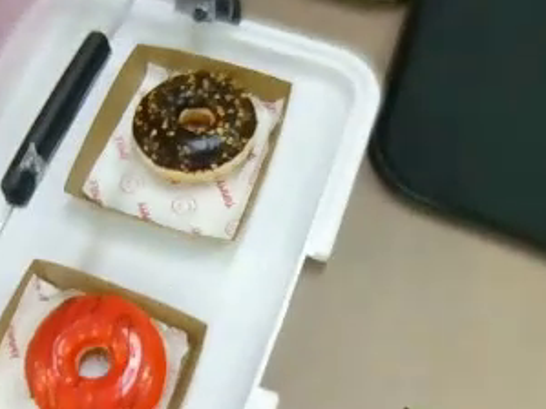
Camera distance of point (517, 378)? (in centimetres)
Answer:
It's 45.0 centimetres away.
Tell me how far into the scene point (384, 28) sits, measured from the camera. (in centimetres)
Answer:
Looks like 58.0 centimetres.
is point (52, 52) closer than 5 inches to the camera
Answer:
no
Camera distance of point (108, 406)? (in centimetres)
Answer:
Maybe 38.4 centimetres.
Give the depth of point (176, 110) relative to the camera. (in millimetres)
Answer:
About 486 millimetres from the camera.
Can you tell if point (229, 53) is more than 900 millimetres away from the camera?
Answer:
no
